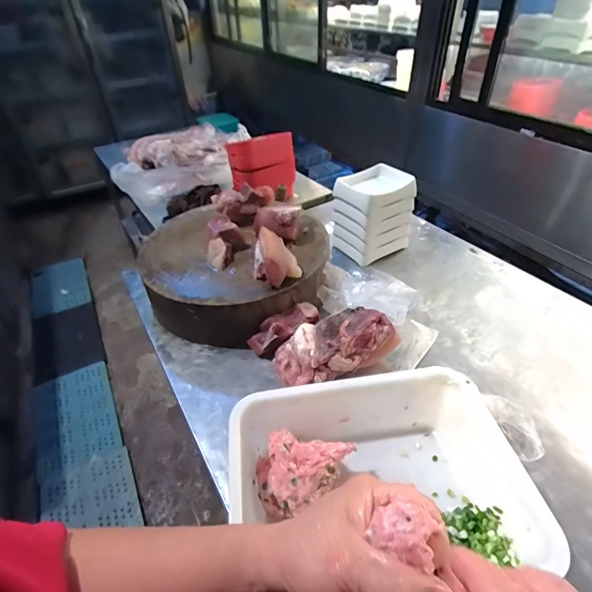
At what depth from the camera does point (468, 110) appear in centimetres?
131.2

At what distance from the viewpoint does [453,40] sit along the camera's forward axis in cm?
130.7

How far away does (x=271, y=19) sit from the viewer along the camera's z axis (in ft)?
6.99

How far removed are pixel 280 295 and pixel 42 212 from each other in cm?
242.0

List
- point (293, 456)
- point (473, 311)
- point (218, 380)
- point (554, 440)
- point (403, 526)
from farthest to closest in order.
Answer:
point (473, 311) > point (218, 380) > point (554, 440) > point (293, 456) > point (403, 526)

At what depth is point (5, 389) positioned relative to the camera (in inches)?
59.89

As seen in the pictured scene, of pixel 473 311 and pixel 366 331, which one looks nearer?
pixel 366 331

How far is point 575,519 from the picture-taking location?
1.552 ft

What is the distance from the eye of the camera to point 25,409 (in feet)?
4.97

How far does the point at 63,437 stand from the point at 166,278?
3.579ft

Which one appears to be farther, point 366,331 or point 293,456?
point 366,331

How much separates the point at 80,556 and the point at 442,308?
2.299 feet

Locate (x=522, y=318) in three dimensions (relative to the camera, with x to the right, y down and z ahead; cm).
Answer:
(45.1, 4.5, 75.1)

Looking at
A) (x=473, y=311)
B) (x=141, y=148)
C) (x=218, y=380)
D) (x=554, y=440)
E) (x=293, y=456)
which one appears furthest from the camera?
(x=141, y=148)

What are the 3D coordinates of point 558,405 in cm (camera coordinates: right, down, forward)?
(41.1, 17.2, 59.0)

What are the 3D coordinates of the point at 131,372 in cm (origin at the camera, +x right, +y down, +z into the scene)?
(-72.0, 33.3, 164.8)

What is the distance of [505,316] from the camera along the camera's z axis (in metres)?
0.75

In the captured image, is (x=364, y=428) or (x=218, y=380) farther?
(x=218, y=380)

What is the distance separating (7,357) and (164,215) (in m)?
0.93

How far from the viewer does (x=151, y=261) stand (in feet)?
2.54

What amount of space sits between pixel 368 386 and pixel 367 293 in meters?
0.20

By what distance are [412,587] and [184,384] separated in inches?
21.57

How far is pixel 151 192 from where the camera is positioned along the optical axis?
111.1 cm
